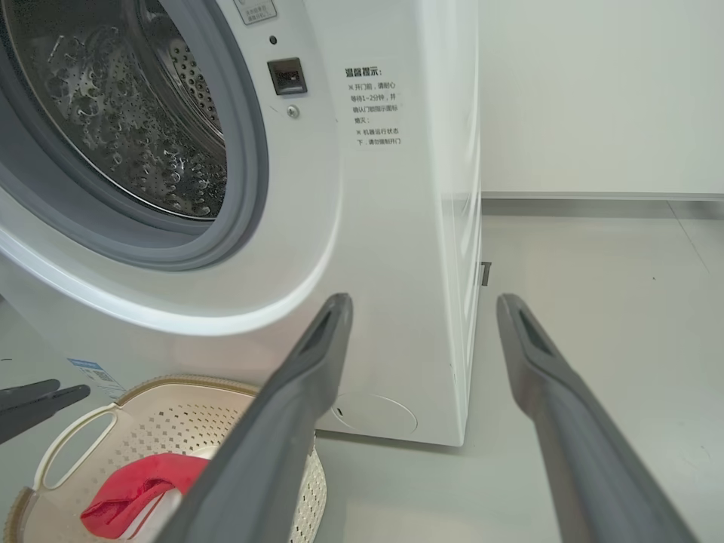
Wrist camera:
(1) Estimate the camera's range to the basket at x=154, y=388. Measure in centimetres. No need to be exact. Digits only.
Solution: 50
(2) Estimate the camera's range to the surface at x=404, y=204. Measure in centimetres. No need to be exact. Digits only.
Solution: 27
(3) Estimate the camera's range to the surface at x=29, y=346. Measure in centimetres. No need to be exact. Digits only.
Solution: 90
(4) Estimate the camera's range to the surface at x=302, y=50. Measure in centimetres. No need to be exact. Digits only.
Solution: 25
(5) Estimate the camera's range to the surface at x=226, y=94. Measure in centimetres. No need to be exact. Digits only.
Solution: 28
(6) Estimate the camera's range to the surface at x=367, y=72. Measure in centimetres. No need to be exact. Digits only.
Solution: 23
